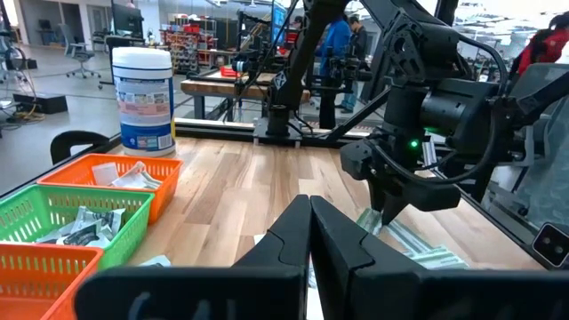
1. If the green basket at (38, 210) slid sideways at a constant speed, which way, left or right, would get it out of the photo later?
Right.
2. Dragging the green basket at (38, 210) to the right in the image: away from the centre or toward the centre?
Toward the centre.
3. Sweeping your eyes across from the left edge, would the orange basket at (44, 269) be seen before or after the midpoint?
Before.
